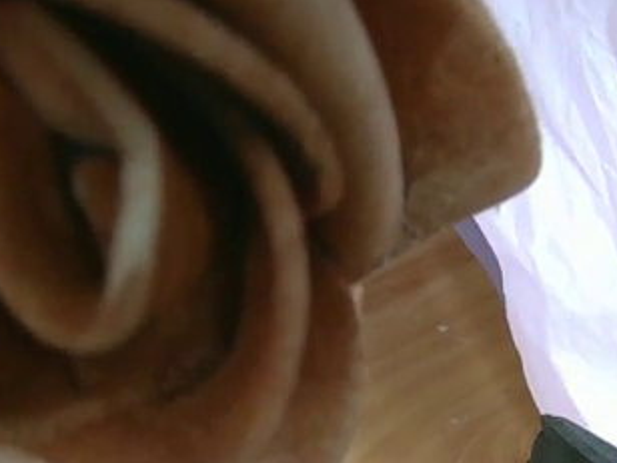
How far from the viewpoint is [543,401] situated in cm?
27.9

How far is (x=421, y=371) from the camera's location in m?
0.365

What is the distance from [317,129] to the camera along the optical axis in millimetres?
63

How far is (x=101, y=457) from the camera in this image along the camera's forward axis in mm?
62

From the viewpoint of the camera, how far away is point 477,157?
2.97 inches

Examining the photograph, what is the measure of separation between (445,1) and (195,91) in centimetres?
2.2

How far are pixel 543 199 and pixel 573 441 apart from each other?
17.4 cm

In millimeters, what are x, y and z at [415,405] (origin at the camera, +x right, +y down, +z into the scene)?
(45, 73, 360)

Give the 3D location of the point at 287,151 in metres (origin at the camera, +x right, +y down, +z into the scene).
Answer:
(-0.002, -0.006, 0.064)

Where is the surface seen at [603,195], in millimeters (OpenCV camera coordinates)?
(102, -12, 305)

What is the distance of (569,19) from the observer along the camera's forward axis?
312 mm

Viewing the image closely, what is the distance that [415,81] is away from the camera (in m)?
0.071

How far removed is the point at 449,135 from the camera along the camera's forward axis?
7.4cm

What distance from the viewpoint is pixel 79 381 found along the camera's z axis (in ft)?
0.203

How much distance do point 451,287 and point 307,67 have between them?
0.325 m
